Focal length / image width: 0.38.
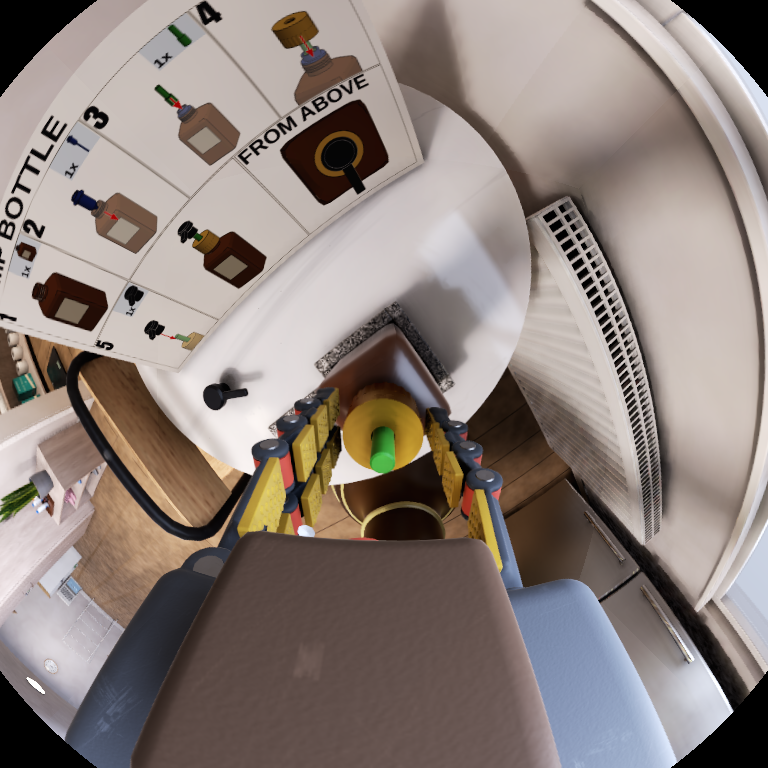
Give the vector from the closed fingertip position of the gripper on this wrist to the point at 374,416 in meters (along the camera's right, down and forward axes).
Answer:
(-0.004, -0.011, -0.009)

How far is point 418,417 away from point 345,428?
0.041 metres

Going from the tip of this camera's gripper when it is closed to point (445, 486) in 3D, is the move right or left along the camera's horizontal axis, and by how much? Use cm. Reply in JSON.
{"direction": "right", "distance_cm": 2.9}

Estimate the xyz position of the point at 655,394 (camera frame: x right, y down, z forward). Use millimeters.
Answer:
(482, 19, 352)

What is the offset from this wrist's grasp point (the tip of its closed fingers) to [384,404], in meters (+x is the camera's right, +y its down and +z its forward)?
(0.001, -0.018, -0.011)

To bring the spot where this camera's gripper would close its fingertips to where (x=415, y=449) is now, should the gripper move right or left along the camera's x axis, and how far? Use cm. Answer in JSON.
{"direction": "right", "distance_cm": 1.9}

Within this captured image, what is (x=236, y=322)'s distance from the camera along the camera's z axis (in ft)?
1.059

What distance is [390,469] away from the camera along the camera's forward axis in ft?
0.434

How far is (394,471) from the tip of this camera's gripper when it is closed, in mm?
744

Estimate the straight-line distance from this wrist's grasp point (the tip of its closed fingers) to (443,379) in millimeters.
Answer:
156

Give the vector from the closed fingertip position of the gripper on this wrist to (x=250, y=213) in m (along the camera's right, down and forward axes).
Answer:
(-0.126, -0.191, 0.054)

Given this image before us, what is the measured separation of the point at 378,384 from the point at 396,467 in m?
0.053

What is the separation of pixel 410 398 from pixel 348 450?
4.9 cm

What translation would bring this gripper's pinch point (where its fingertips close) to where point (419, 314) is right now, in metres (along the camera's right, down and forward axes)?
(0.041, -0.108, 0.153)

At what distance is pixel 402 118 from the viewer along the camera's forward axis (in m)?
0.200

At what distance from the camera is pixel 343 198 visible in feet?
0.866

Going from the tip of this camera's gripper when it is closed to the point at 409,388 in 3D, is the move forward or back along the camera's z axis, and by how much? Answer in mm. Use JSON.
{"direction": "forward", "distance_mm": 33}

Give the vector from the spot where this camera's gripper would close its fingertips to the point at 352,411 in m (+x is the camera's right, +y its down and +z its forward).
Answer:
(-0.016, -0.014, -0.009)

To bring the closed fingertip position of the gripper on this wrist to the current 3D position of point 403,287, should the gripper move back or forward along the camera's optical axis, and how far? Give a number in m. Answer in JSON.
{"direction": "forward", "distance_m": 0.145}

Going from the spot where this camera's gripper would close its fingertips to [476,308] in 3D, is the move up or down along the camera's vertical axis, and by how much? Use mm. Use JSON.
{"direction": "up", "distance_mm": 117}
